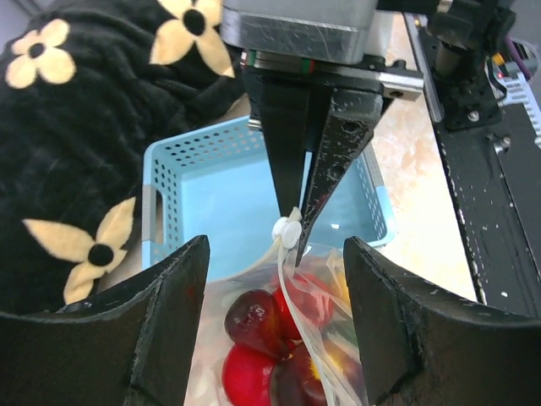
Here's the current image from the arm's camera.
[INFO] further back: the spot at [390, 277] or the spot at [161, 201]: the spot at [161, 201]
[INFO] camera depth of the spot at [379, 215]: 37.2 cm
[INFO] lens-to-spot at [58, 191] distance: 38.8 cm
[INFO] estimated depth of the spot at [69, 150]: 38.8 cm
[INFO] the spot at [110, 207] ↔ the spot at [349, 206] distance: 31.8 cm
[INFO] the spot at [349, 206] depth from viewpoint: 44.5 cm
[INFO] straight-line distance the spot at [161, 201] to the spot at [379, 215]: 30.1 cm
